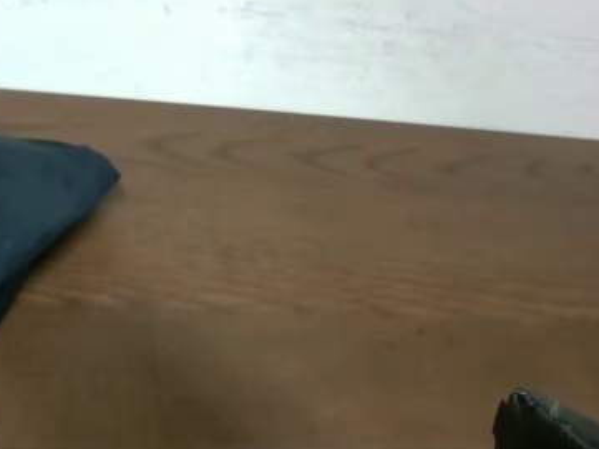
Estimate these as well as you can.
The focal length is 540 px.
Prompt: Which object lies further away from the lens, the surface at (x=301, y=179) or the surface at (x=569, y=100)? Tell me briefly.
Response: My answer is the surface at (x=569, y=100).

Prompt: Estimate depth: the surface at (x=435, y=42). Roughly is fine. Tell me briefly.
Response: I'd say 730 millimetres.

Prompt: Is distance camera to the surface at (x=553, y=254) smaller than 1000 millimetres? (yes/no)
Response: yes

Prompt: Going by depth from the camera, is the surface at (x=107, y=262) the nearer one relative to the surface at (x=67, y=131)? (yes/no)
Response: yes

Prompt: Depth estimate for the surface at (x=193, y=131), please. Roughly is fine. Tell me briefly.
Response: 712 millimetres, roughly.

